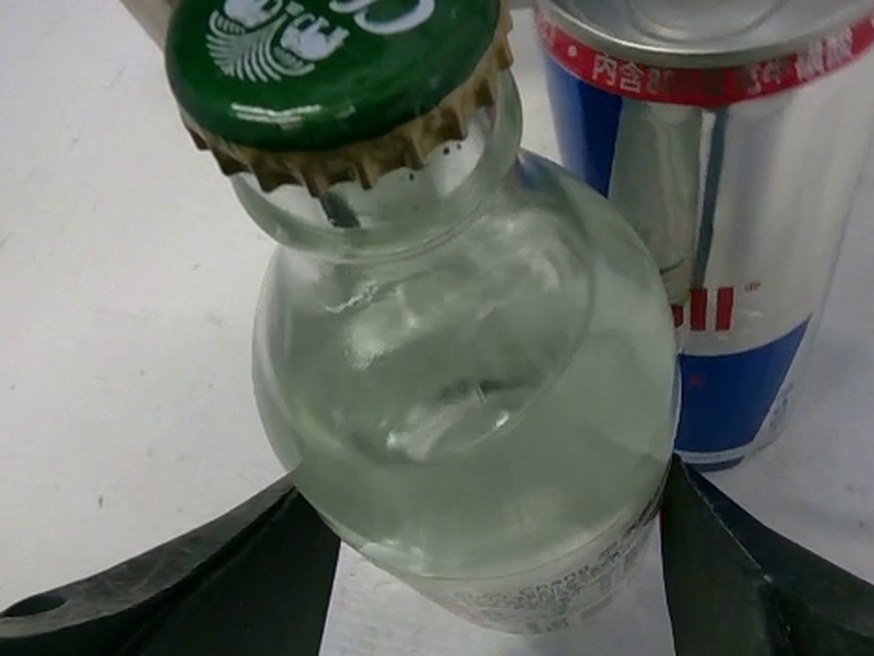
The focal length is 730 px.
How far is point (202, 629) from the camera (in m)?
0.085
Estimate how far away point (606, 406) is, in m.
0.096
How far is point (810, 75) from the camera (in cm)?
8.9
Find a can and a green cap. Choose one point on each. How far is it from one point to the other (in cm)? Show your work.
Can: pixel (719, 75), depth ≈ 9.0 cm
Green cap: pixel (308, 56), depth ≈ 5.9 cm
Offset in the image plane ≈ 4.3 cm
Depth offset = 9.0 - 5.9 = 3.1 cm
Straight-line distance = sqrt(offset in the image plane^2 + depth offset^2) = sqrt(4.3^2 + 3.1^2) = 5.3 cm
